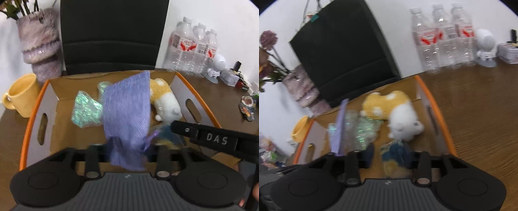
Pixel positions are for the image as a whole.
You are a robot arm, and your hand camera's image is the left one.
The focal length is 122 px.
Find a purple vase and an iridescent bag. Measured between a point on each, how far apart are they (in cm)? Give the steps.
Purple vase: pixel (40, 48), depth ~ 22.9 cm
Iridescent bag: pixel (85, 110), depth ~ 23.2 cm
Offset across the image ~ 22.0 cm
Depth offset = 23.2 - 22.9 = 0.3 cm
Straight-line distance = sqrt(offset across the image**2 + depth offset**2) = sqrt(22.0**2 + 0.3**2) = 22.0 cm
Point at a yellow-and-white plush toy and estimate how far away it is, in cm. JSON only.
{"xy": [165, 100], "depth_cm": 24.8}
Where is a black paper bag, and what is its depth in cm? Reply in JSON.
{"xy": [112, 35], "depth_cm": 24.9}
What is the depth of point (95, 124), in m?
0.24
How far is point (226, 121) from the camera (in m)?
0.29
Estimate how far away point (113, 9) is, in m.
0.20
